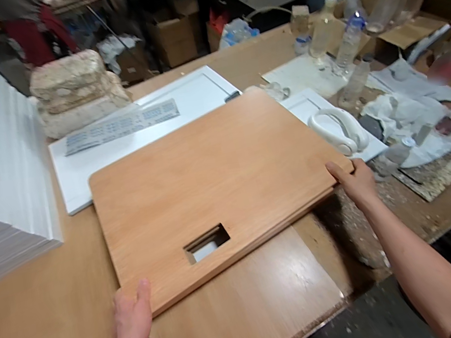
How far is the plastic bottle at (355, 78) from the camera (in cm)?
79.8
